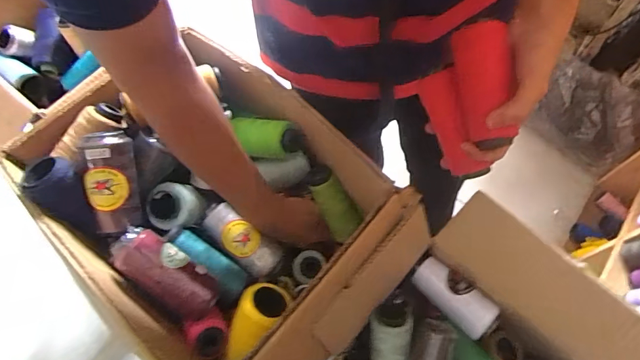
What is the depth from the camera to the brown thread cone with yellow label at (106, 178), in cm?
43.9
